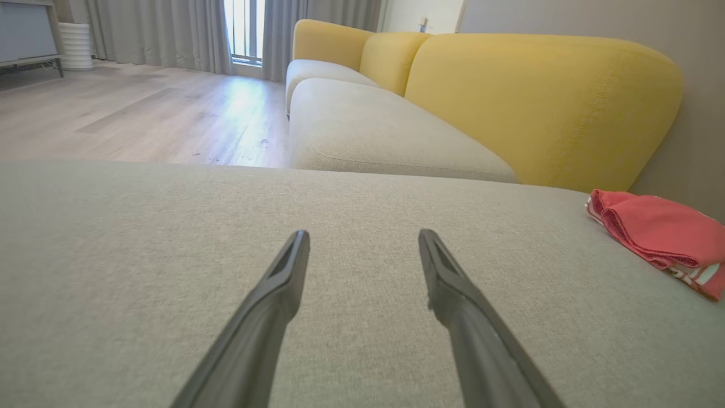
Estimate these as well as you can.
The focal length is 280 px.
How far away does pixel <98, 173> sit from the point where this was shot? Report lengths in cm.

29.0

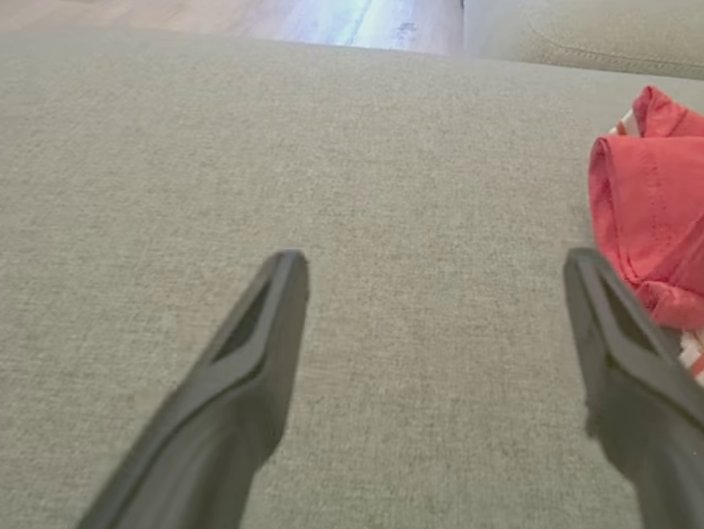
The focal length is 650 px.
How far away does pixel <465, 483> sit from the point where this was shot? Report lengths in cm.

18.2

